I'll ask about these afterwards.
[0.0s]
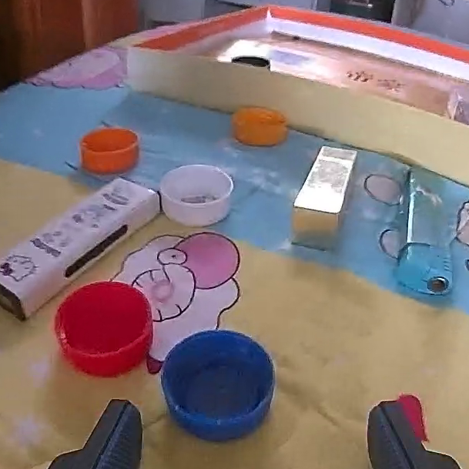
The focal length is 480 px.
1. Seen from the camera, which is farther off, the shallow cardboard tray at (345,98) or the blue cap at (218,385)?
the shallow cardboard tray
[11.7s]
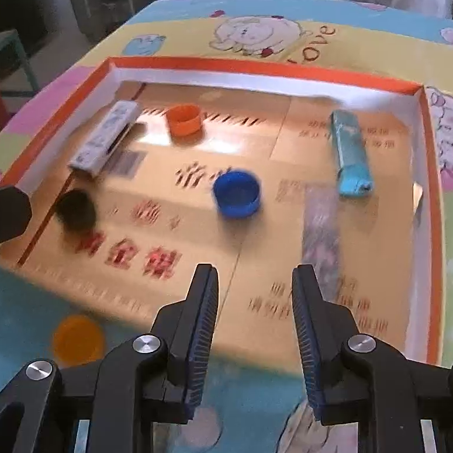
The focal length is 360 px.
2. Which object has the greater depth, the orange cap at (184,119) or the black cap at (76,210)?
the orange cap
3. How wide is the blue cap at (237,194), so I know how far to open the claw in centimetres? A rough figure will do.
approx. 3 cm
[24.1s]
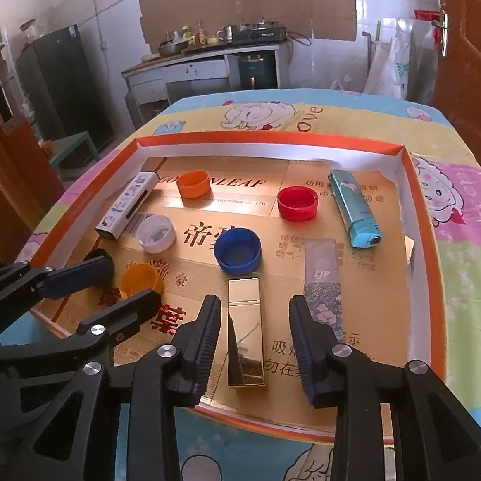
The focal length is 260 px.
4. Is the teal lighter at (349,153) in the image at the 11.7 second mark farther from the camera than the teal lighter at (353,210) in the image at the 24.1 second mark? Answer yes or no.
yes
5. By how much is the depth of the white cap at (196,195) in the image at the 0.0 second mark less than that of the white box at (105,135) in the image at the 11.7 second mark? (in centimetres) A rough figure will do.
6 cm
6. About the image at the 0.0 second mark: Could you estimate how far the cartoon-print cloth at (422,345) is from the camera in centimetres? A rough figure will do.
approx. 15 cm
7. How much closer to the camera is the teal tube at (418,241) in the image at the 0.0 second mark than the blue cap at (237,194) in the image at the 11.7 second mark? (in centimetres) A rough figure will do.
5 cm
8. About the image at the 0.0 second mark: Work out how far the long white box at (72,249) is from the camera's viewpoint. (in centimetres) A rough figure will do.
approx. 16 cm
